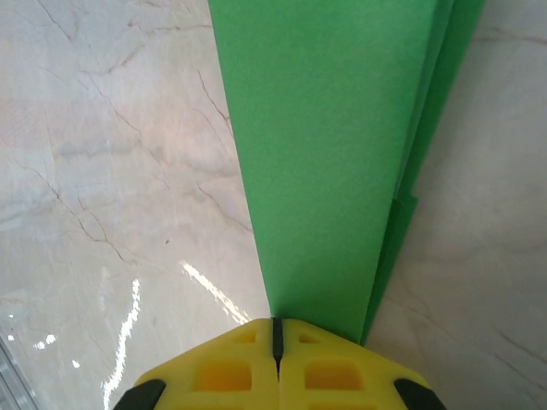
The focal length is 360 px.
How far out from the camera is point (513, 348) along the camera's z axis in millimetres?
65

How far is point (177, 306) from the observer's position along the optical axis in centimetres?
12.3

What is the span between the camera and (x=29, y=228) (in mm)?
190

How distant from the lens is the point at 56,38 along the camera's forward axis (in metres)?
0.141

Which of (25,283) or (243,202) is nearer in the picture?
(243,202)

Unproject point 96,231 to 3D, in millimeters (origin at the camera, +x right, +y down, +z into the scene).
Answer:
(-72, 11, 147)

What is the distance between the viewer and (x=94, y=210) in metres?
0.145

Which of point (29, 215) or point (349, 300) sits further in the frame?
point (29, 215)

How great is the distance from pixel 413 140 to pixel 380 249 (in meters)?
0.022

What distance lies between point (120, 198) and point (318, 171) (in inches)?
3.49

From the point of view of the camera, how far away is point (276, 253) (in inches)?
3.27

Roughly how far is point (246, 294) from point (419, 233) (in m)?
0.052

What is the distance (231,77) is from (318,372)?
0.208 ft

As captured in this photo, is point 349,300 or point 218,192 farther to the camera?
point 218,192

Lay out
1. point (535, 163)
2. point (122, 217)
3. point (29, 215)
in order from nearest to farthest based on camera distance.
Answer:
point (535, 163), point (122, 217), point (29, 215)

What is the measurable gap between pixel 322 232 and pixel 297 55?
3.5cm

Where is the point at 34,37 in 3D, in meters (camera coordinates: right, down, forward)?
(-0.101, -0.071, 0.151)

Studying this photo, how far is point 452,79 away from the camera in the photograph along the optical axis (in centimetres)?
6.1

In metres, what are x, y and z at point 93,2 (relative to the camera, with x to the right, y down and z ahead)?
(-0.061, -0.069, 0.122)

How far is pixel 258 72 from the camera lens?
0.073 metres

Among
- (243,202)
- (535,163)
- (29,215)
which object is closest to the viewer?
(535,163)

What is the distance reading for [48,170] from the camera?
0.541 feet

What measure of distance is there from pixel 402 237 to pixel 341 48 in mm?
37
